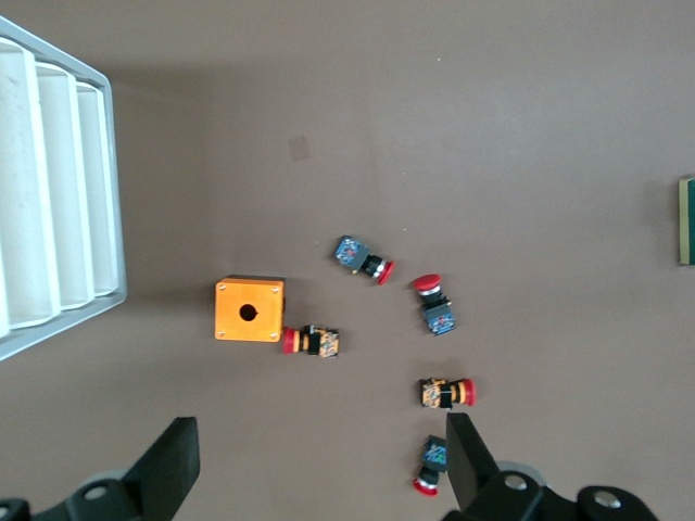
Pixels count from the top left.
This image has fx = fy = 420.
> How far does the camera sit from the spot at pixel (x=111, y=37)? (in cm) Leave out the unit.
51.4
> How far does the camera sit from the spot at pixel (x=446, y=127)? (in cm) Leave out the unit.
55.5
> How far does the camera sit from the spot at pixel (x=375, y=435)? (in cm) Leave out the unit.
61.2
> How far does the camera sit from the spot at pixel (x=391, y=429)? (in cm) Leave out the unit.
61.2
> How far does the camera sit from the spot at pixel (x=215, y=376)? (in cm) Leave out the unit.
58.3
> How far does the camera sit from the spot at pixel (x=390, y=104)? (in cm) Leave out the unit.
54.6
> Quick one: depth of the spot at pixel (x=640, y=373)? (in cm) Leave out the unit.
62.6
